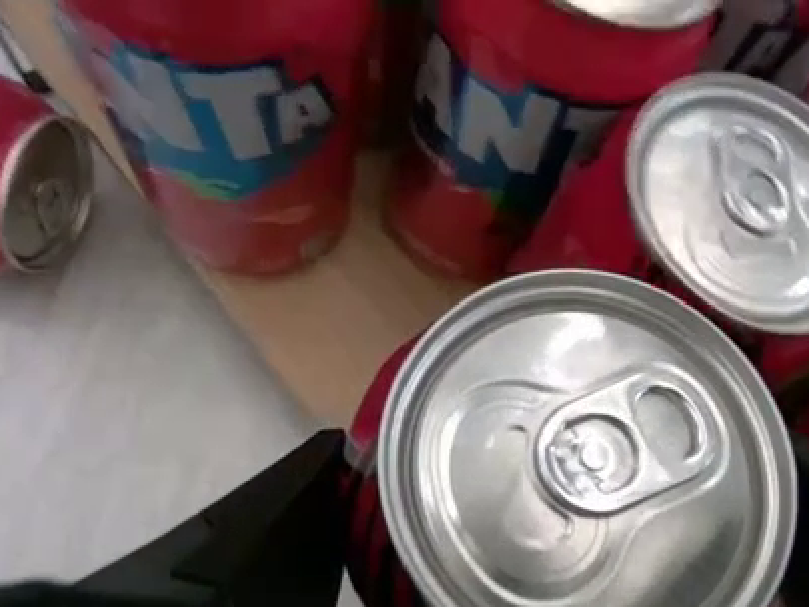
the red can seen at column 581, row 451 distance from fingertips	27 mm
